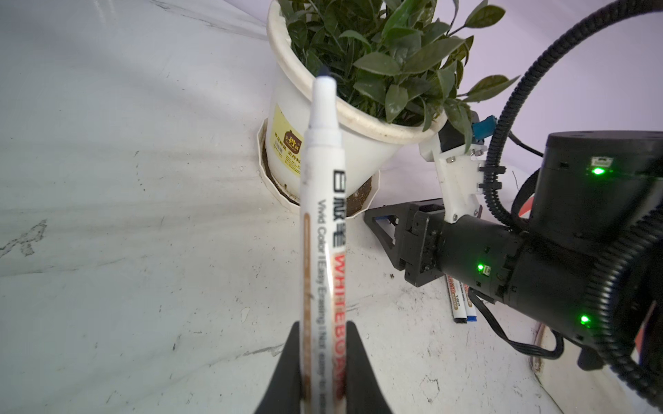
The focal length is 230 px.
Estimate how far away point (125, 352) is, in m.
0.166
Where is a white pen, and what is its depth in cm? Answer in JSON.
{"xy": [323, 179], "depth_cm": 6.3}
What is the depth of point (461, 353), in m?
0.273
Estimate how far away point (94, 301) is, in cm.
17.1
